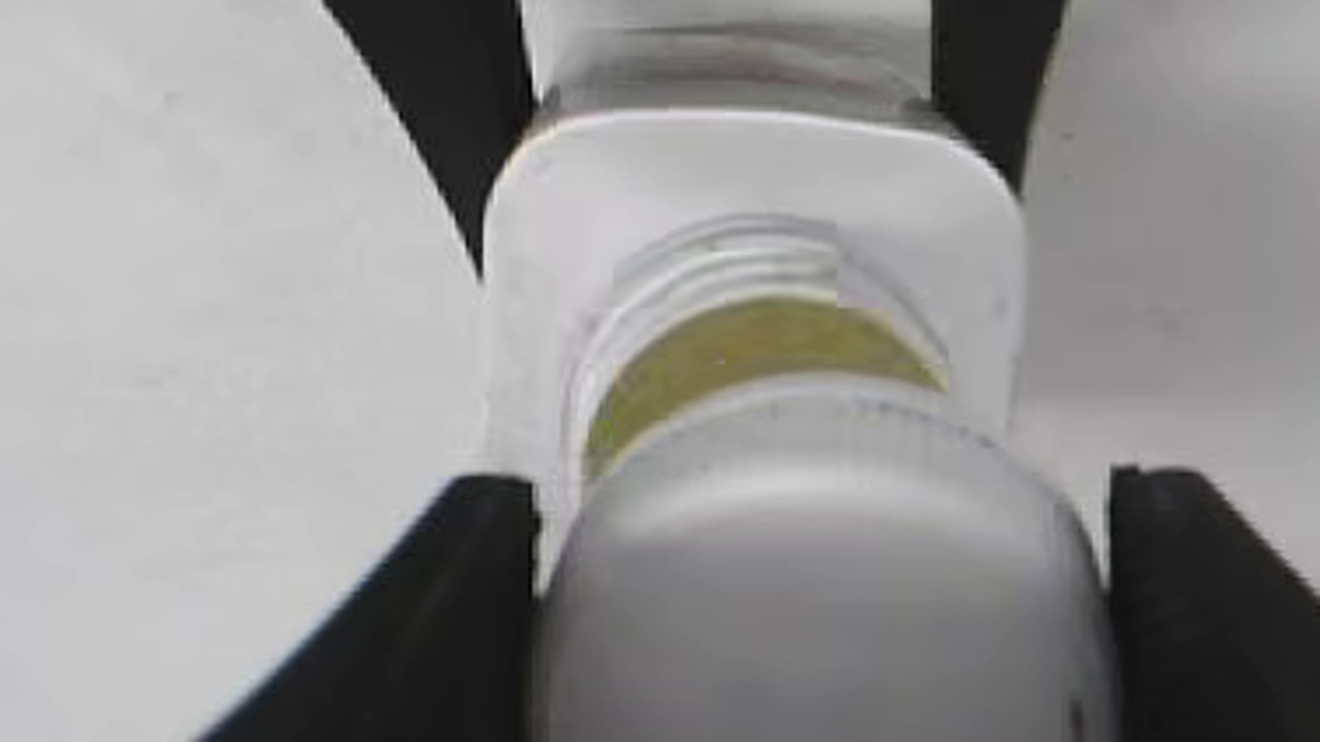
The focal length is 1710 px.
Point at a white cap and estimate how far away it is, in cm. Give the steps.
Location: (824, 673)
Endpoints: (537, 677), (1111, 677)
Size in the image = 1111 - 537 = 574 px
True size ~ 3.7 cm
Depth = focal length * true size / size in the image = 1710 * 3.7 / 574 = 11.0 cm
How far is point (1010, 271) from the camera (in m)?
0.181
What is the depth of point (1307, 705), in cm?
8.7
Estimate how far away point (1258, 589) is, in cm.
9.9
